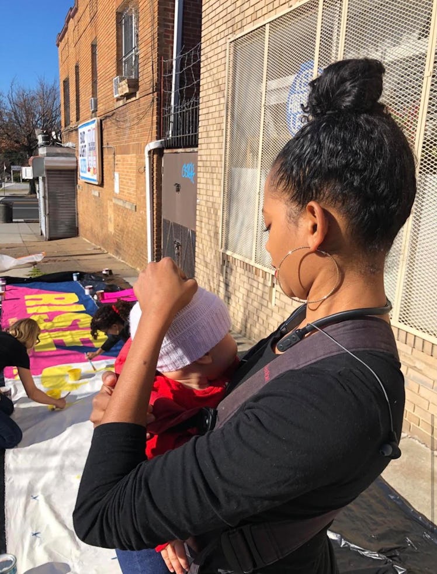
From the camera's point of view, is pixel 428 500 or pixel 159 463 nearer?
pixel 159 463

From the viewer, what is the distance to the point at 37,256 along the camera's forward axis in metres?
11.7

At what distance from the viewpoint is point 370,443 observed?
0.79m

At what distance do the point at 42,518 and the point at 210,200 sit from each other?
4704mm

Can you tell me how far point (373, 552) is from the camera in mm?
2455

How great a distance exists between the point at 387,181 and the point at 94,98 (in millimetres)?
14721

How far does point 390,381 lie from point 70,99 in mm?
20535

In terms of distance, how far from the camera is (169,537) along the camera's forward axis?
0.88 metres

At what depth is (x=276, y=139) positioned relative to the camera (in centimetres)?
482

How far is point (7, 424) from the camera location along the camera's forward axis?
12.3 ft

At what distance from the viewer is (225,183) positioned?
237 inches

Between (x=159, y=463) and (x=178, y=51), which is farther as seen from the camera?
(x=178, y=51)

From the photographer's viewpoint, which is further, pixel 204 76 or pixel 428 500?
pixel 204 76

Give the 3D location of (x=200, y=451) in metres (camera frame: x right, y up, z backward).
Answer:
(-0.04, -0.32, -0.85)

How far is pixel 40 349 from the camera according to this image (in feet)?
19.5

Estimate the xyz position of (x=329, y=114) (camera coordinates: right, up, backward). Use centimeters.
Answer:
(24, 37, -94)

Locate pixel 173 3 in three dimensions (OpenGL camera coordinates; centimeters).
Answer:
(-84, 532, -830)

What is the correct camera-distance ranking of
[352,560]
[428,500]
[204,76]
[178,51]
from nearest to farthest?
[352,560], [428,500], [204,76], [178,51]

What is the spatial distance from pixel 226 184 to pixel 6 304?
182 inches

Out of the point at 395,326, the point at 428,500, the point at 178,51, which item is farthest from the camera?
the point at 178,51

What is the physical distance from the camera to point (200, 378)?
1543 millimetres

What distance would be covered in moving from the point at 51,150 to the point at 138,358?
1823cm

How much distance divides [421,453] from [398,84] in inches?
109
